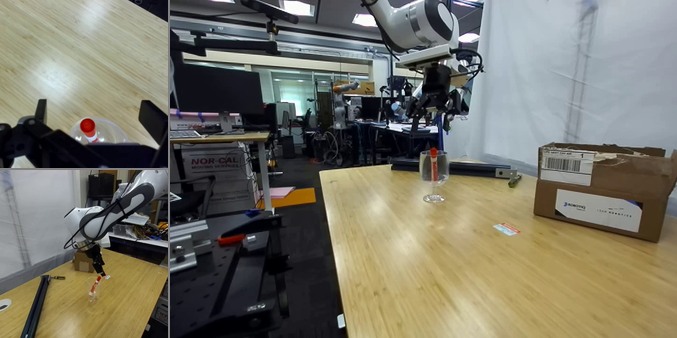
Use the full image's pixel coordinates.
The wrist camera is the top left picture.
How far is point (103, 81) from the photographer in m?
0.365

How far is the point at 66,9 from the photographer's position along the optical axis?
1.282ft

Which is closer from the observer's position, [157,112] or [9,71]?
[157,112]

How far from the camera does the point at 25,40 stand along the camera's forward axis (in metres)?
0.377

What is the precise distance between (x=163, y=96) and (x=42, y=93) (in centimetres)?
24.6

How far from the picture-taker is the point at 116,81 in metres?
0.366

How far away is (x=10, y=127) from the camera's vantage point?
10.4 centimetres

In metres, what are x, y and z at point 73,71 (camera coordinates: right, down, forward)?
(-0.023, -0.026, 0.368)

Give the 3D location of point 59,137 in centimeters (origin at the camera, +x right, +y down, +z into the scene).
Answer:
(-1.3, 2.9, 9.1)

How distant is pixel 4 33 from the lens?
37.9 centimetres

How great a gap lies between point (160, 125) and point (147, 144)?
236 mm

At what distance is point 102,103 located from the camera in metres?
0.358

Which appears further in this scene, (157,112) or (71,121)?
(71,121)

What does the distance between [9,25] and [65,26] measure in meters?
0.133

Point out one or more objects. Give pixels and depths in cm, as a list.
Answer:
- cap [87, 125]: 20.5 cm

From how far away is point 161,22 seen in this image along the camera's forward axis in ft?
1.276

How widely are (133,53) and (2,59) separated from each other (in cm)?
28.8
